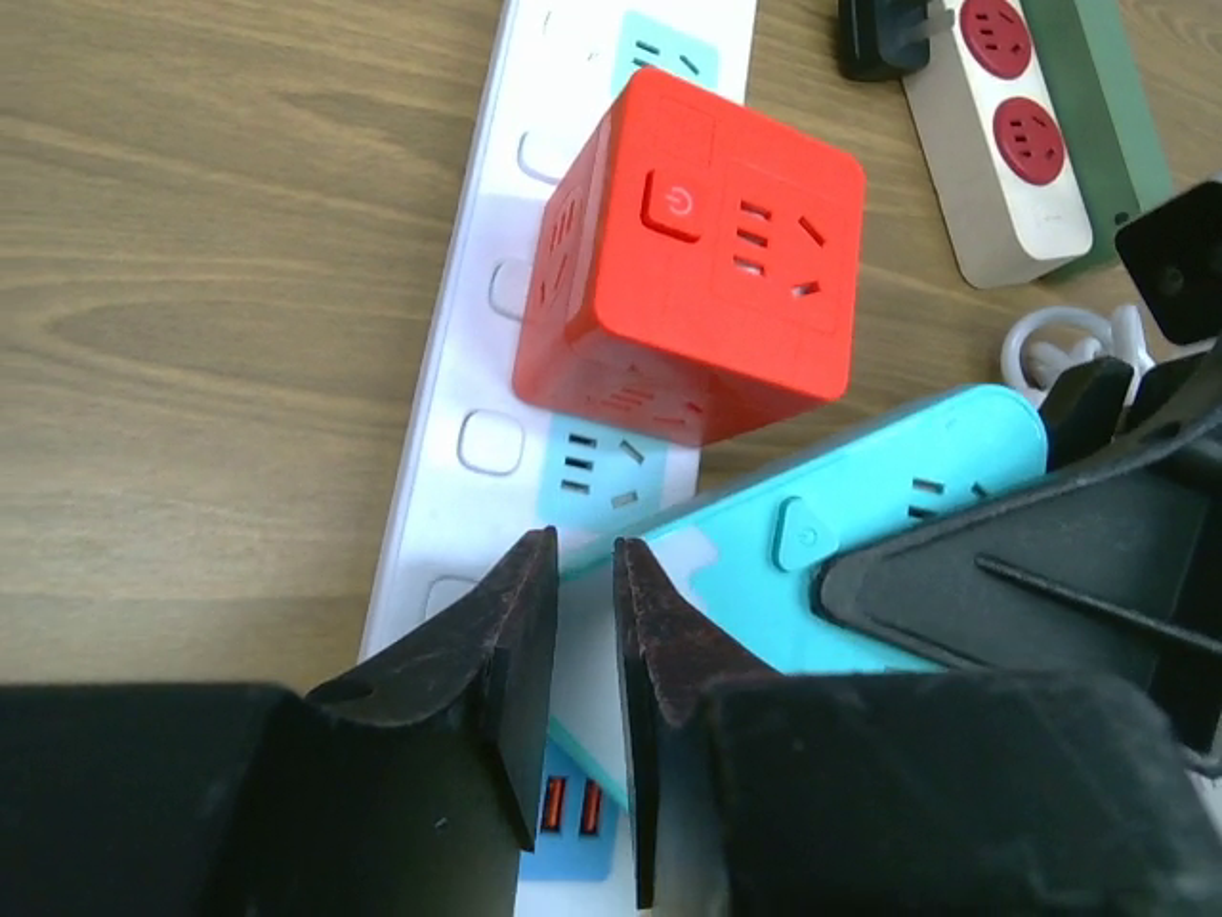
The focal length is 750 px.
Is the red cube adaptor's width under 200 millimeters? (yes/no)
yes
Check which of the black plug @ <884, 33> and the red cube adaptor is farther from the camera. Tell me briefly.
The black plug sits farther back.
